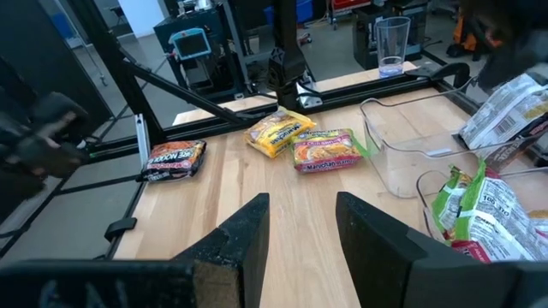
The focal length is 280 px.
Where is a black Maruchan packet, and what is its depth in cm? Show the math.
Position in the image: (175, 159)
Edge pixels: (147, 163), (202, 158)
Span in the image = sqrt((202 - 147)^2 + (163 - 158)^2) = 55 px
True span ≈ 12.4 cm
Distance from the camera = focal length * true span / span in the image = 280 * 12.4 / 55 = 63.1 cm
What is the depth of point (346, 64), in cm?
300.2
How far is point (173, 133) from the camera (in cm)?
74.3
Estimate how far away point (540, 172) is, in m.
0.422
